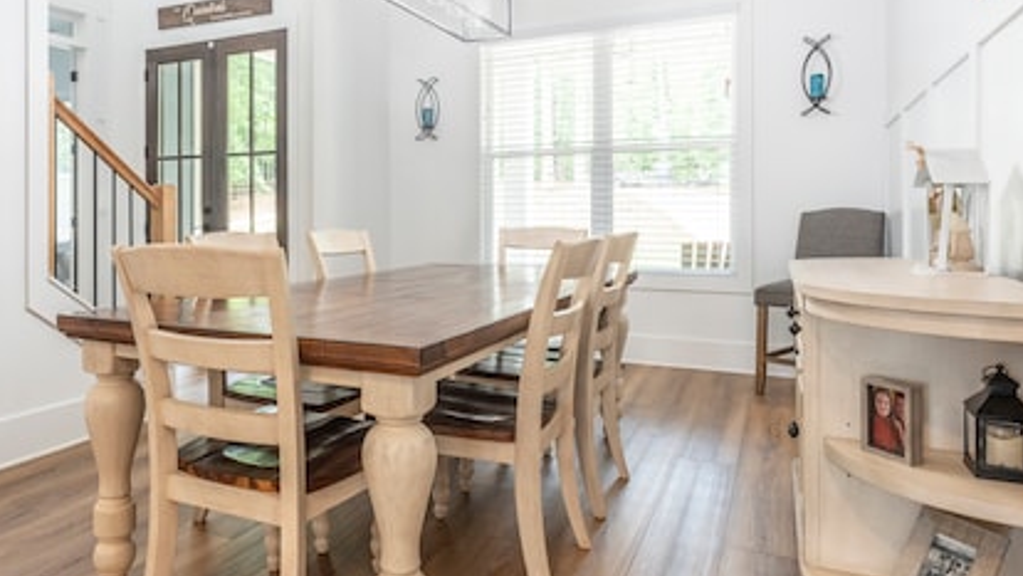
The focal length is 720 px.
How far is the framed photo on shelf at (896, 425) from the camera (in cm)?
153.8
